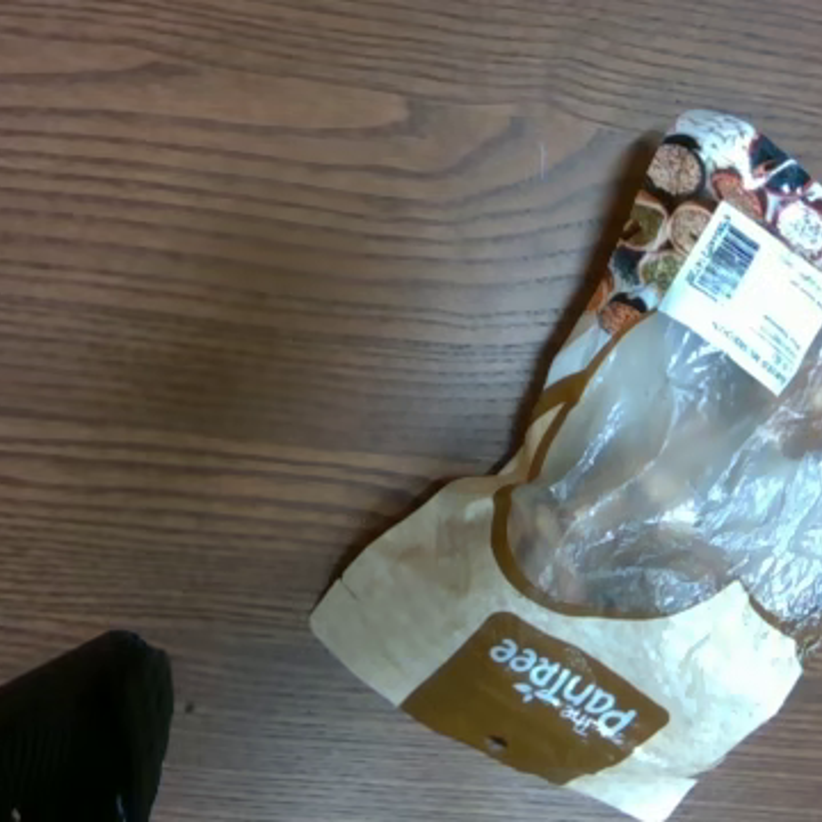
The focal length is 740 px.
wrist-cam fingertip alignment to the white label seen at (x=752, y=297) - 70 millimetres to the right, 7 millimetres up
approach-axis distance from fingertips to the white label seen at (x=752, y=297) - 139 millimetres
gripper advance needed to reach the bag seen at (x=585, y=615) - 102 millimetres
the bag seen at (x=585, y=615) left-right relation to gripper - right
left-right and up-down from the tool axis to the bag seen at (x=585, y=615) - 22 millimetres to the right, 80 millimetres down
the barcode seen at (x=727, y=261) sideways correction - 62 millimetres to the right
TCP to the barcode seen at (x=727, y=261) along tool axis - 144 millimetres
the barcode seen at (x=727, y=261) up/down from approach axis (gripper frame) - 17 millimetres up
